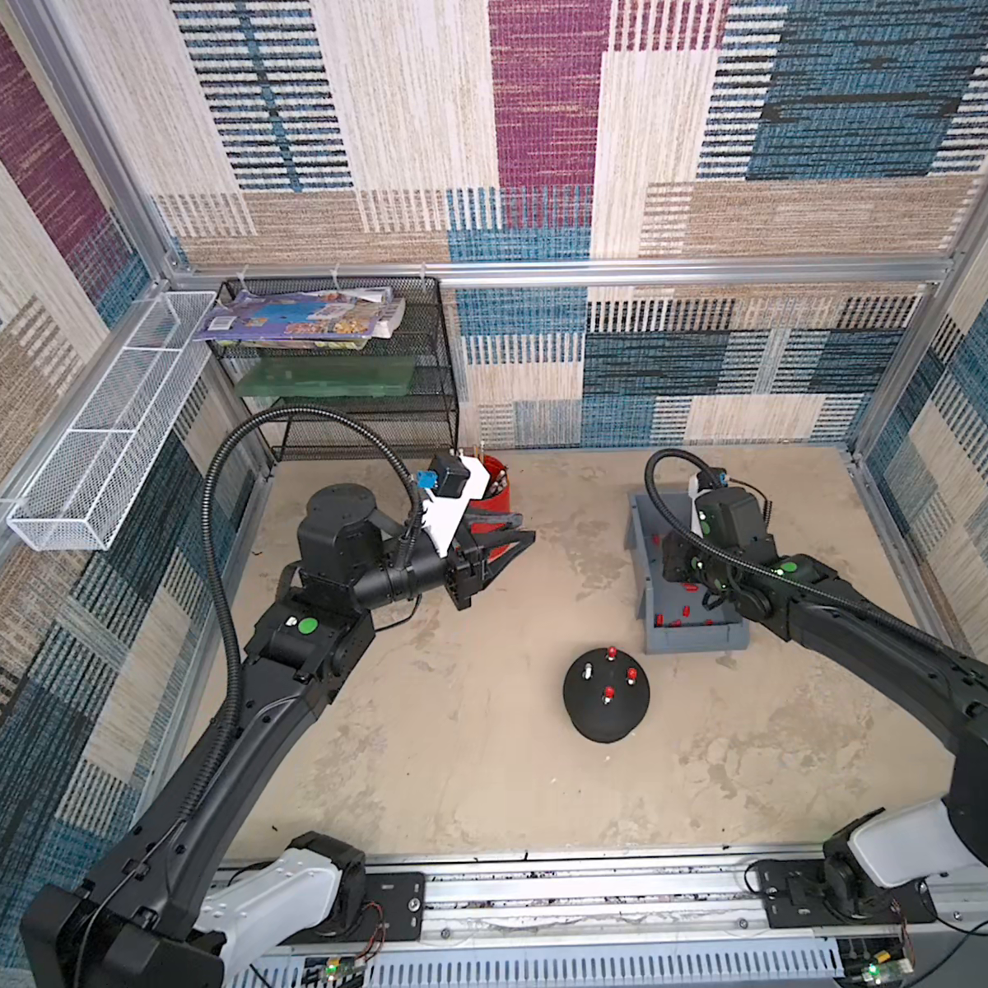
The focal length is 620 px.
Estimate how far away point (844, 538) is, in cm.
110.9
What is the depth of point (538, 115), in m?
0.80
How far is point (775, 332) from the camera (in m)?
1.08
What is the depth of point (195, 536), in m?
1.03
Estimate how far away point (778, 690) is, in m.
0.92
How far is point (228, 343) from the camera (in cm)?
81.5
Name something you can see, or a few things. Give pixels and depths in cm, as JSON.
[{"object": "colourful book on shelf", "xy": [336, 318], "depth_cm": 83.6}, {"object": "black dome screw fixture", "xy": [608, 691], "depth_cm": 79.1}, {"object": "black wire shelf rack", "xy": [379, 401], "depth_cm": 117.7}, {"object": "white wire mesh basket", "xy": [78, 494], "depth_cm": 71.8}]
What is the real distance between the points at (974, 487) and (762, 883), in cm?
65.9
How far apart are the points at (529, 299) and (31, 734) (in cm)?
87.4
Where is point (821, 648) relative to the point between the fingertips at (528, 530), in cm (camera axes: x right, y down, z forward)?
27.5, 10.8, -7.3
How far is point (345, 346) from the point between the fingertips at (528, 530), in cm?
36.4
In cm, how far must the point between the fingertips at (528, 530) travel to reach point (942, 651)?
38.2
